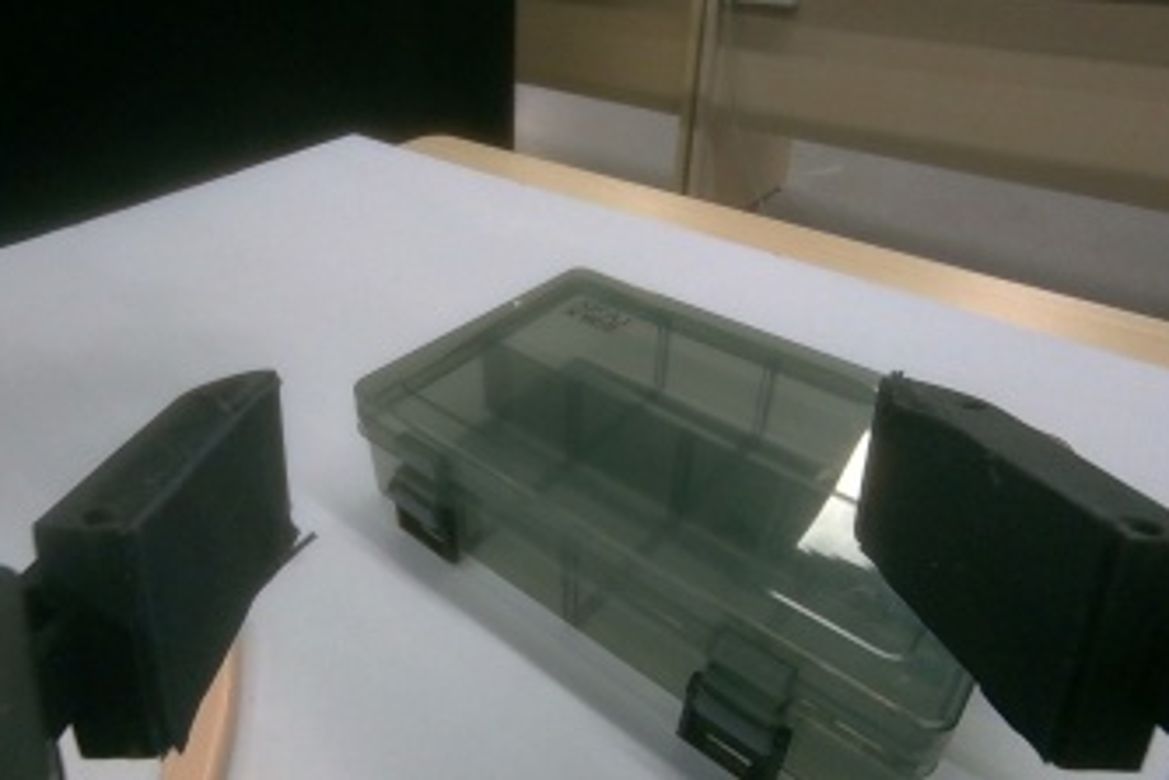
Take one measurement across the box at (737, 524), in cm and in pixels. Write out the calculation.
Physical size ~ 20.1 cm
Opposite edges: (470, 325), (966, 695)
Apparent size = sqrt((966 - 470)**2 + (695 - 325)**2) = 619 px
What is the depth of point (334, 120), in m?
1.249
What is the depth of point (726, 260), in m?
0.450
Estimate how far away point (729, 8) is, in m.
1.603
